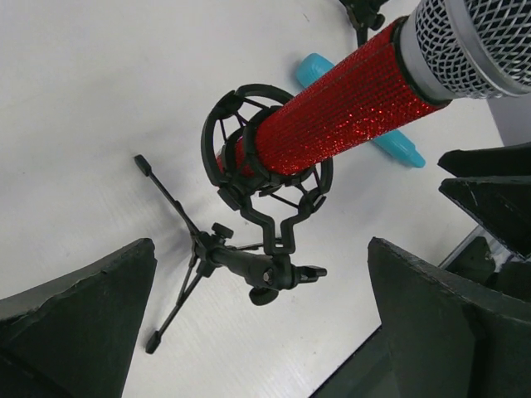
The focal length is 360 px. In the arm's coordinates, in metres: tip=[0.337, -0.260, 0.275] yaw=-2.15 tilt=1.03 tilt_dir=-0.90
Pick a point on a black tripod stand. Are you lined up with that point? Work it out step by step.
Black tripod stand: at (270, 274)
Spot straight below the gripper: (153, 236)
Gap right in the image ≈ 0.037 m
Gap up in the image ≈ -0.020 m
Image right, in the arm's axes = (cos(yaw), sin(yaw)) = (cos(-2.15), sin(-2.15)) = (-0.547, -0.837)
Image up, in the arm's axes = (-sin(yaw), cos(yaw)) = (0.837, -0.547)
Move = gap right · image right + gap up · image up = 0.037 · (-0.547, -0.837) + (-0.020) · (0.837, -0.547) = (-0.037, -0.020) m
Target = tip + move = (0.337, -0.260) + (-0.037, -0.020) = (0.300, -0.280) m
Distance to move = √((-0.037)² + (-0.020)²) = 0.042 m
Lined up (within 0.02 m)? 0.042 ≥ 0.02, so no
